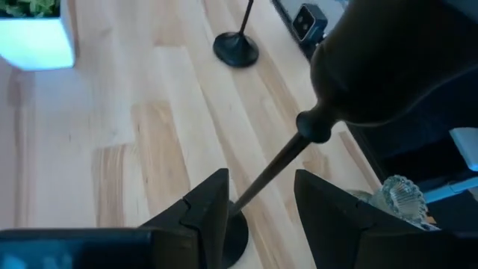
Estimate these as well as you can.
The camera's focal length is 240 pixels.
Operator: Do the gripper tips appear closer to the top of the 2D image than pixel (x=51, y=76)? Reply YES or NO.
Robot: NO.
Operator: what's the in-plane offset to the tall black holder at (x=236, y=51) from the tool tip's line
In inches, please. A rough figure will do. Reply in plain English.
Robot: Shift 1 in to the left and 2 in up.
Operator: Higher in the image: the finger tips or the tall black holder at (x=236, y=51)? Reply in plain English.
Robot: In the image, the tall black holder at (x=236, y=51) appears higher than the finger tips.
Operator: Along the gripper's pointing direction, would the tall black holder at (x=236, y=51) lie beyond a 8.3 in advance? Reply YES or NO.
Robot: YES.
